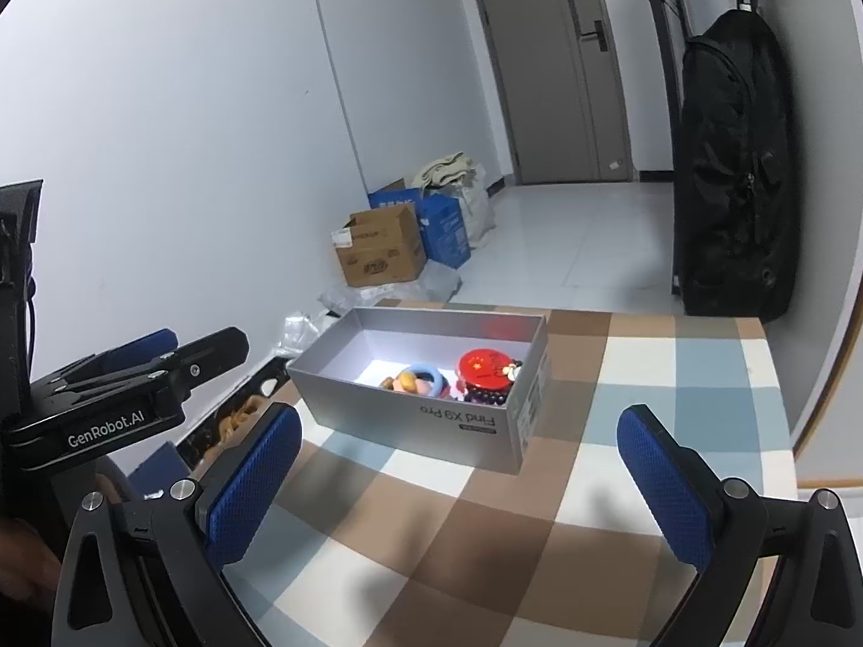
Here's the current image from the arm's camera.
Pick the farther one: the grey box at (469, 433) or the black bag at (735, 175).
Answer:
the black bag
Is the red disc at (483, 367) small enough across to fit a 0.8 inches opening? (Y/N)
Answer:
N
